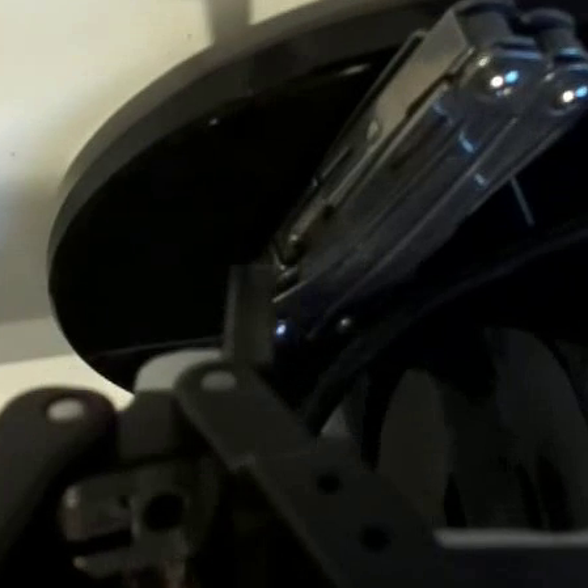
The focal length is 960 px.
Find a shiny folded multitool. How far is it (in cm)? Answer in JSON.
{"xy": [421, 166], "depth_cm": 17.4}
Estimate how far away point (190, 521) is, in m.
0.119
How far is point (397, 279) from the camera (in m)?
0.211
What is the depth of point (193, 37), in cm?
19.5
